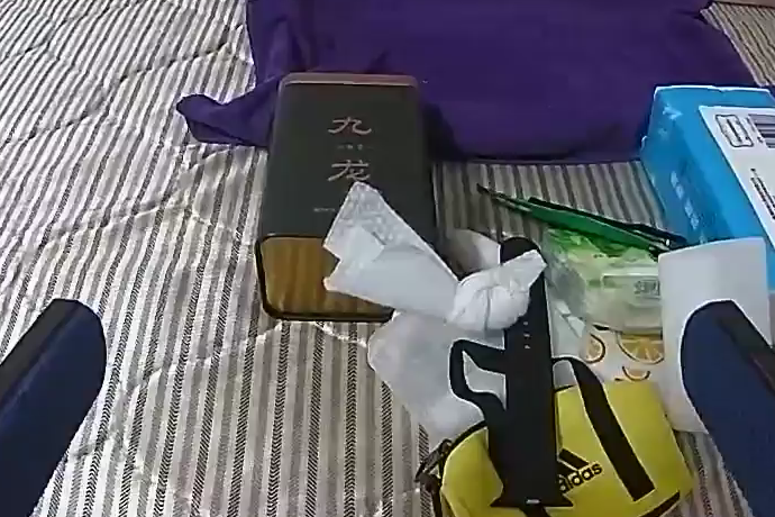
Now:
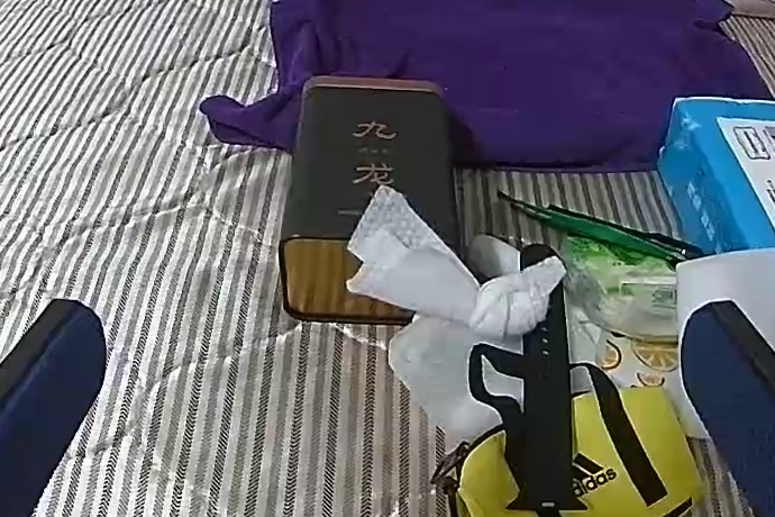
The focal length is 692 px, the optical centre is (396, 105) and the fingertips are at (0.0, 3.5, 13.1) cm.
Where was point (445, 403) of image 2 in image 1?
[426, 400]
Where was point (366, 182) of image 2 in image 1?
[342, 179]
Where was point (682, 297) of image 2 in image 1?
[665, 288]
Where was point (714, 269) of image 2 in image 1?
[699, 259]
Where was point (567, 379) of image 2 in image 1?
[550, 374]
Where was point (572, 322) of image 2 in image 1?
[554, 315]
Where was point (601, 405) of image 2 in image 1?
[585, 399]
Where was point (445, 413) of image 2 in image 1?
[427, 410]
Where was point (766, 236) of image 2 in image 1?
[750, 225]
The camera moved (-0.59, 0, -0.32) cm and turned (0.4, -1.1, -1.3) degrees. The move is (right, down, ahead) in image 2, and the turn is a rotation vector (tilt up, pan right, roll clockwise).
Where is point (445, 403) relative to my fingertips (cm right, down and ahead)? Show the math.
In image 1: (426, 400)
Lens distortion: too large to triangulate
Depth by eye ~ 27.0 cm
Right of the camera ~ 2.0 cm
Down from the camera ~ 12.4 cm
Offset = (right, down, depth) - fingertips = (2.0, 12.4, 27.0) - (0.0, 3.5, 13.1) = (2.0, 8.9, 13.9) cm
Would the fingertips close on that exact spot? no
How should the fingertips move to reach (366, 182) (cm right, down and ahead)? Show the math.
In image 1: (342, 179)
Lens distortion: too large to triangulate
Depth by eye ~ 31.7 cm
Right of the camera = (x - centre x) * depth / focal length = (366 - 396) * 31.7 / 692 = -1.4 cm
Down from the camera = (y - centre y) * depth / focal length = (182 - 105) * 31.7 / 692 = 3.5 cm
Offset = (right, down, depth) - fingertips = (-1.4, 3.5, 31.7) - (0.0, 3.5, 13.1) = (-1.4, 0.0, 18.6) cm
Would the fingertips close on that exact spot? no
